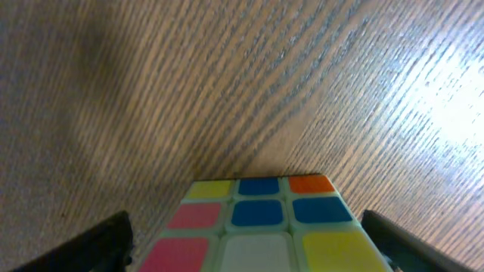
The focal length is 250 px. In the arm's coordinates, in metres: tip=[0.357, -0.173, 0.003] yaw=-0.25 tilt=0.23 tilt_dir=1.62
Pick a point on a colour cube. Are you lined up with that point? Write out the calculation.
Colour cube: pixel (271, 224)
Where the gripper would land: (241, 210)
Error right in the picture ≈ 0.011 m
Error up in the picture ≈ 0.014 m (measured parallel to the ground, though from here the point appears below the landing spot)
Picture right, in the arm's axes = (cos(yaw), sin(yaw)) = (cos(-0.25), sin(-0.25)) = (0.969, -0.247)
Picture up, in the arm's axes = (-sin(yaw), cos(yaw)) = (0.247, 0.969)
Move = error right × picture right + error up × picture up = 0.011 × (0.969, -0.247) + 0.014 × (0.247, 0.969) = (0.014, 0.011) m
Goal = tip + move = (0.357, -0.173) + (0.014, 0.011) = (0.371, -0.162) m
Distance to move = √(0.014² + 0.011²) = 0.018 m
Lined up (within 0.02 m)? 0.018 < 0.02, so yes
